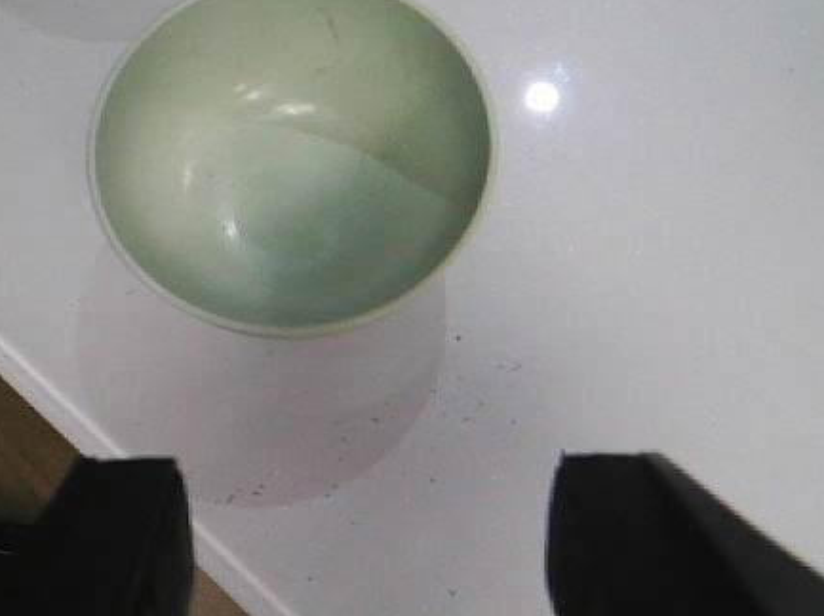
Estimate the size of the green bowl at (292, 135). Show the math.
Real span ≈ 12.9 cm
Opposite edges: (156, 287), (427, 16)
Span in pixels = √((427 − 156)² + (287 − 16)²) = 383 px
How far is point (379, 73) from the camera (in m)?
0.340
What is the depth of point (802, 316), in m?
0.343
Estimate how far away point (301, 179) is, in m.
0.348
